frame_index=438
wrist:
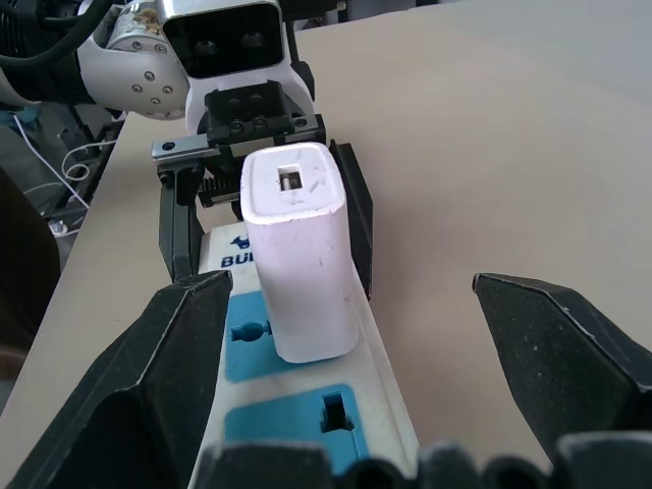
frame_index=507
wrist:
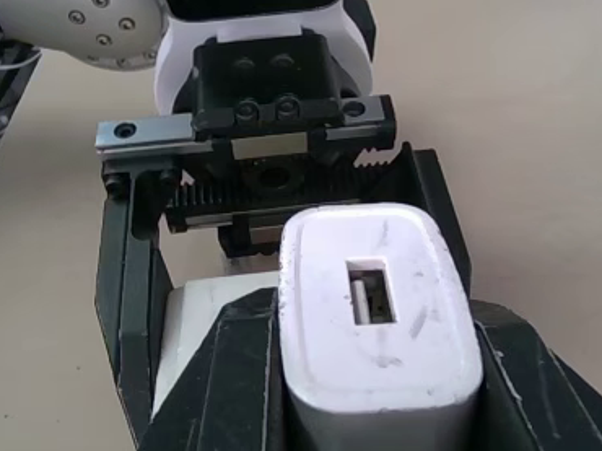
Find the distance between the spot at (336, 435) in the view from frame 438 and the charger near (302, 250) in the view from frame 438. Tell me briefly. Just about 4.4 centimeters.
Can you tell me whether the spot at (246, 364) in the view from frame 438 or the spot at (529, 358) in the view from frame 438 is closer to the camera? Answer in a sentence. The nearer one is the spot at (529, 358) in the view from frame 438.
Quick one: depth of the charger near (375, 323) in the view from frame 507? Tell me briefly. 7.7 centimeters, roughly.
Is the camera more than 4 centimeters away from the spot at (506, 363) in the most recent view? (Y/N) Y.
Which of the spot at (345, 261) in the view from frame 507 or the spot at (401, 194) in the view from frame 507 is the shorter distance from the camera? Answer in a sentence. The spot at (345, 261) in the view from frame 507 is the nearer one.
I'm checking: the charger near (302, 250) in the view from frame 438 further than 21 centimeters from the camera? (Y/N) N.
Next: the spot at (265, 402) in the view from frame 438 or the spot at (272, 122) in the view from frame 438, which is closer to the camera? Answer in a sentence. It looks like the spot at (265, 402) in the view from frame 438 is nearer.
